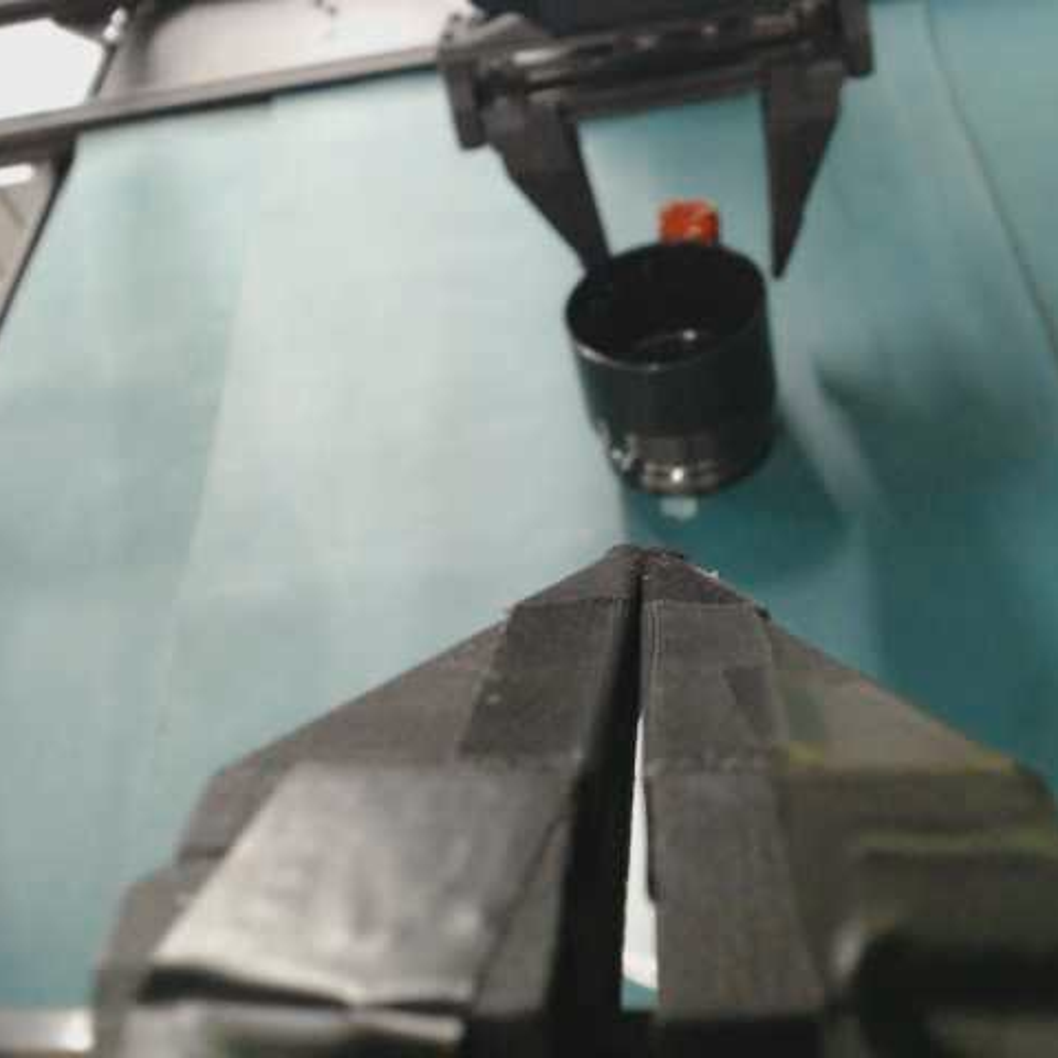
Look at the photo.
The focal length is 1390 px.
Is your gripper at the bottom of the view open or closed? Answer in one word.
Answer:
Closed
Could you estimate how far the thing near (673, 364) is from the camera (millimeters)?
Answer:
458 mm
need width of the thing near (673, 364)
In millimeters, please.
Answer:
68 mm
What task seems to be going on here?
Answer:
Another gripper appears to be handling a black cup-like container above a teal surface, in front of your own gripper.
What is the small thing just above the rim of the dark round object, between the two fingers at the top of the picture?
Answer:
It is a small orange-red object, though exactly what it is isn't clear.
